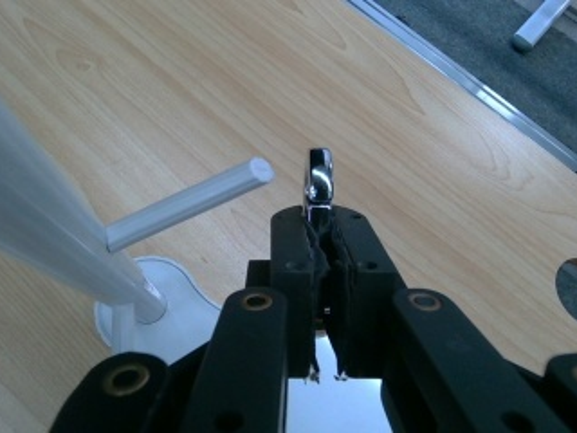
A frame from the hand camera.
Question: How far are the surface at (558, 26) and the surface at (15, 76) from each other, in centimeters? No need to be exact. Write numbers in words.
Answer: one hundred sixty-two centimetres

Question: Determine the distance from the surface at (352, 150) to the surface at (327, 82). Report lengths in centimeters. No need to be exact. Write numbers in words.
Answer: six centimetres

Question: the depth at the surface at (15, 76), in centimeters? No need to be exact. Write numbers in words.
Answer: twenty-seven centimetres

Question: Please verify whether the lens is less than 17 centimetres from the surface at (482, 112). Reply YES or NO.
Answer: NO

